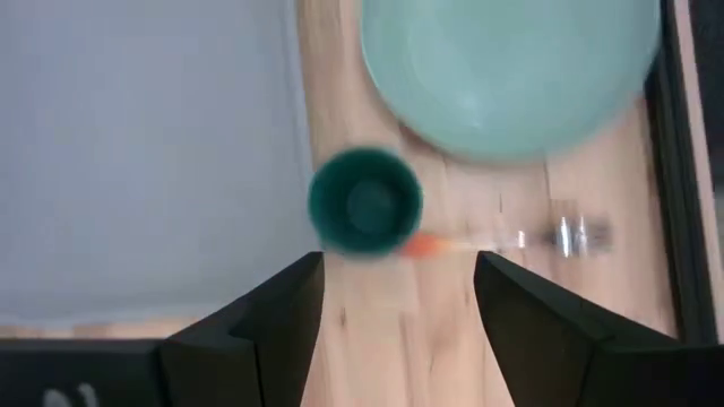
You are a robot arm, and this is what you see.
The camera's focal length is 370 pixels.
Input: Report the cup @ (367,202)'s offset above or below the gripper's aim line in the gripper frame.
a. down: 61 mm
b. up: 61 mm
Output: a
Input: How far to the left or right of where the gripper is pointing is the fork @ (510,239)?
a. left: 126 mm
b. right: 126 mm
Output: b
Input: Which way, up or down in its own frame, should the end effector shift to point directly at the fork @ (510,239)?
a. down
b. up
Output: a
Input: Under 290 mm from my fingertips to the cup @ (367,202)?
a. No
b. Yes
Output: b
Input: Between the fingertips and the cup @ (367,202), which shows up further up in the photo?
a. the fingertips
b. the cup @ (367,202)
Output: b
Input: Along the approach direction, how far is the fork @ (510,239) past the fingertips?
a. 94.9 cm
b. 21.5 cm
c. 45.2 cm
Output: b
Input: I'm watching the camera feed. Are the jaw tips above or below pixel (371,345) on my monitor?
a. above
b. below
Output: a
